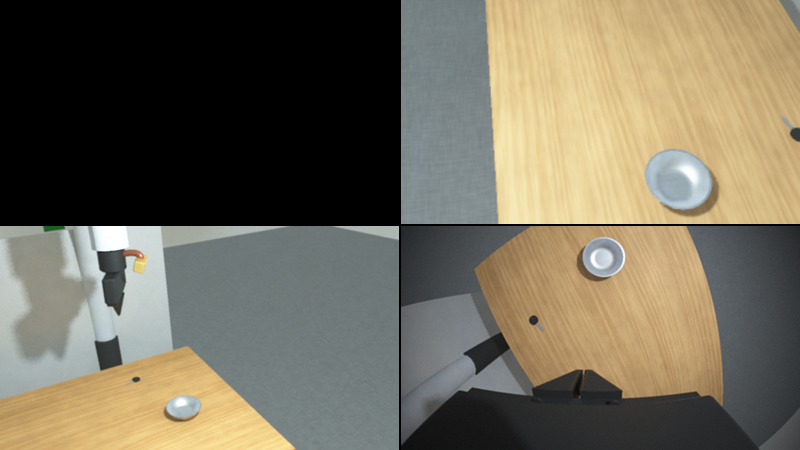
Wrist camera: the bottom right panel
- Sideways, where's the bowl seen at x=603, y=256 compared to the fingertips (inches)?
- 1.0 inches to the right.
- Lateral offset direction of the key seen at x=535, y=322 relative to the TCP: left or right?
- Left.
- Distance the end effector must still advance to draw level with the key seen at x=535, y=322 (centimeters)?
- 28.3 centimeters.
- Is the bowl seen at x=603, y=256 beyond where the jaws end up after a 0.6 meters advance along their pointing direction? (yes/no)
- No.
